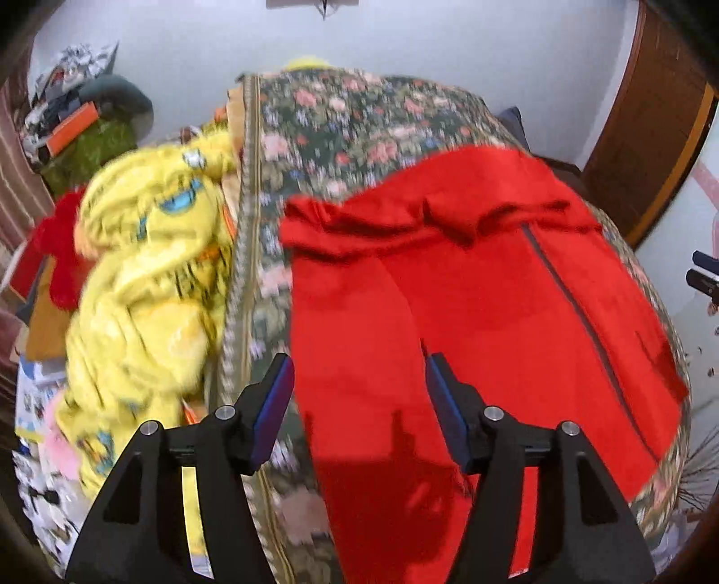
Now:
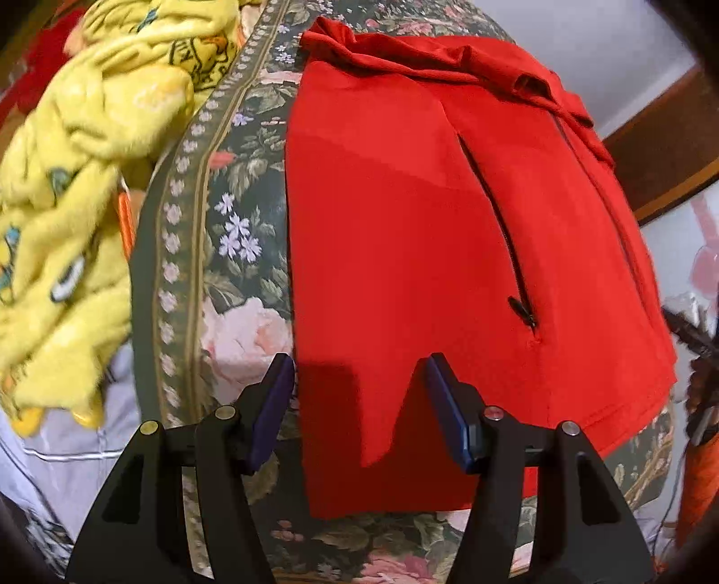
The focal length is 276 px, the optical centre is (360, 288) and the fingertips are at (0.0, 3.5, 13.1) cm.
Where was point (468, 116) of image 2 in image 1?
[433, 294]
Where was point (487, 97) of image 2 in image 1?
[452, 251]
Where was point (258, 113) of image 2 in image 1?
[267, 340]
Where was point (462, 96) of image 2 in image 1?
[427, 263]
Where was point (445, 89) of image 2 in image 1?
[411, 259]
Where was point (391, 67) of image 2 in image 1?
[361, 248]
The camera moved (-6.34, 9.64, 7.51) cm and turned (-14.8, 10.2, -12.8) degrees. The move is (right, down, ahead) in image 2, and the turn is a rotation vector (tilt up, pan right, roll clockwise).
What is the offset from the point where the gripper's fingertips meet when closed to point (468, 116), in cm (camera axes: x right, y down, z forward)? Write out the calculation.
In image 1: (433, 294)
Lens distortion: too large to triangulate
Depth by eye ~ 18.0 cm
Right of the camera ~ 8.8 cm
Down from the camera ~ -14.0 cm
Offset = (right, down, depth) - fingertips = (8.8, -14.0, 18.0) - (0.0, 3.5, 13.1) = (8.8, -17.5, 4.9) cm
Is that point where the fingertips would close? no
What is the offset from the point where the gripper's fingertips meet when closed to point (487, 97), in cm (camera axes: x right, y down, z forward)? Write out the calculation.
In image 1: (452, 251)
Lens distortion: too large to triangulate
Depth by eye ~ 20.0 cm
Right of the camera ~ 12.5 cm
Down from the camera ~ -18.7 cm
Offset = (right, down, depth) - fingertips = (12.5, -18.7, 20.0) - (0.0, 3.5, 13.1) = (12.5, -22.2, 6.9) cm
Is that point where the fingertips would close? no
